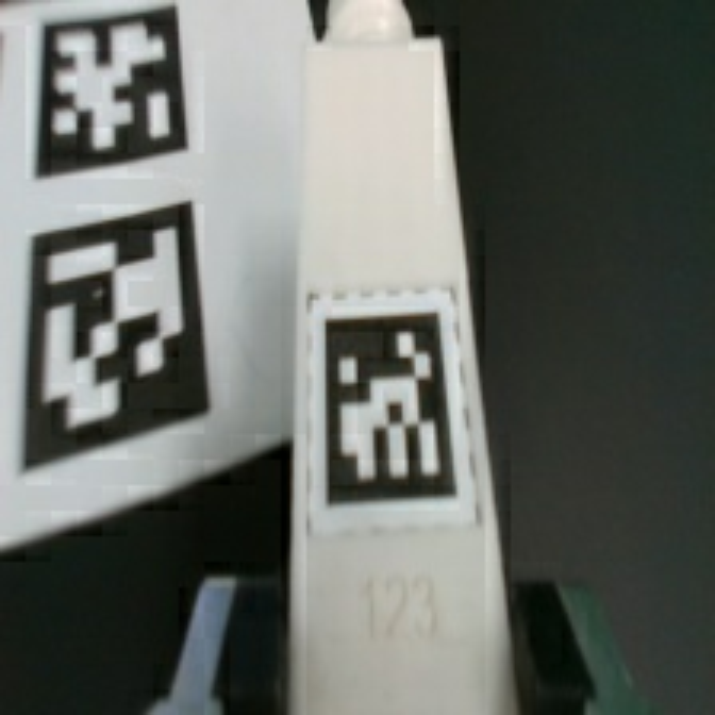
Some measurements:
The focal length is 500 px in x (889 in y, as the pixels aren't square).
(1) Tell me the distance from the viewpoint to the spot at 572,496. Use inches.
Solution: Around 6 inches
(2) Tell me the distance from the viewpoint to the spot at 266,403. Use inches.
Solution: Around 6 inches
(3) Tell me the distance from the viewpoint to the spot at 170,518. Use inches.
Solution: Around 5 inches
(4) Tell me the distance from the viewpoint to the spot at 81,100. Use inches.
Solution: Around 7 inches
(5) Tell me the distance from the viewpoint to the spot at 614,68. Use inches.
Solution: Around 8 inches
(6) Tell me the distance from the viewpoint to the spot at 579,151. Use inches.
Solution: Around 8 inches
